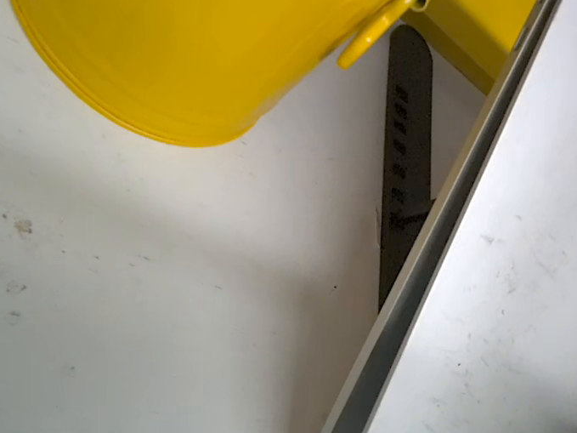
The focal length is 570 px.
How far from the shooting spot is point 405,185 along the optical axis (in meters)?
0.295

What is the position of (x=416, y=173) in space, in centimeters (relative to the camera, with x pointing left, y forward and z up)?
(-6.8, 30.3, 2.1)

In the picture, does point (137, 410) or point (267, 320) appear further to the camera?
point (267, 320)

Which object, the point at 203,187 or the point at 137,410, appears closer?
the point at 137,410

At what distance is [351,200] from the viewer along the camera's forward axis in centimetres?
27.8

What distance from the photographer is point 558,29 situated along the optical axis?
0.573 feet

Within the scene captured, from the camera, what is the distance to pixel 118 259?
209 millimetres

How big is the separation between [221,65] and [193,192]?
0.170ft

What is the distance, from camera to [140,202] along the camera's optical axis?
0.221 m

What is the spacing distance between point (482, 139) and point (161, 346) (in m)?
0.122

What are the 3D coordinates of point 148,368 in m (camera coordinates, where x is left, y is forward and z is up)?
(0.042, 0.199, -0.046)

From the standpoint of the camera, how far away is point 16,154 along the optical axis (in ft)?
0.676

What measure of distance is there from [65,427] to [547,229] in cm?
16.0

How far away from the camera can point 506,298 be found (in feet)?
0.621

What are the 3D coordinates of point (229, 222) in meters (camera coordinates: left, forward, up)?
(0.020, 0.236, -0.003)

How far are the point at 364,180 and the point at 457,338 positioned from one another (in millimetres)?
117

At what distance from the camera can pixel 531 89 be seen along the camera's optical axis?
17.6 cm

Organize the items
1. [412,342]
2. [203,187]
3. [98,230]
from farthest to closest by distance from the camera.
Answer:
[203,187] > [98,230] > [412,342]

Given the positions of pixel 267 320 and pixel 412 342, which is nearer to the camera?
pixel 412 342

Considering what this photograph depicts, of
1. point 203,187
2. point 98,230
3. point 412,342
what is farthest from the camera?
point 203,187

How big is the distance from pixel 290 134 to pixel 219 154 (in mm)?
38

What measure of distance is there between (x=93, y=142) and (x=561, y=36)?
0.156 m

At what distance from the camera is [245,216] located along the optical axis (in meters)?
0.242
